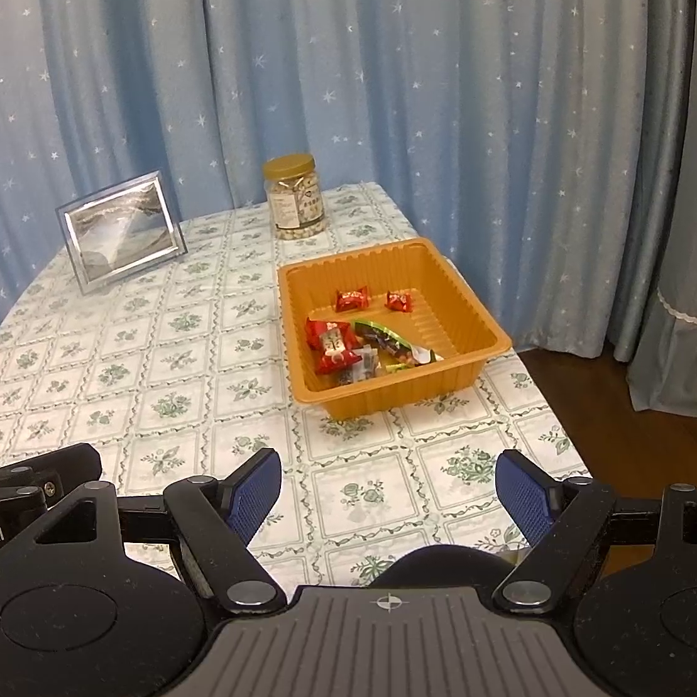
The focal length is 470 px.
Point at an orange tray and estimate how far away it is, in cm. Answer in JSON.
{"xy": [450, 322], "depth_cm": 56.5}
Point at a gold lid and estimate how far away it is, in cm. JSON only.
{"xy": [290, 166], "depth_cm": 76.8}
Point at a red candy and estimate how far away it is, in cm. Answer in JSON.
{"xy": [398, 300], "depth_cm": 61.8}
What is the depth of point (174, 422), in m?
0.49
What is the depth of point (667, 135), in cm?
106.3
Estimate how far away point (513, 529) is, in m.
0.36
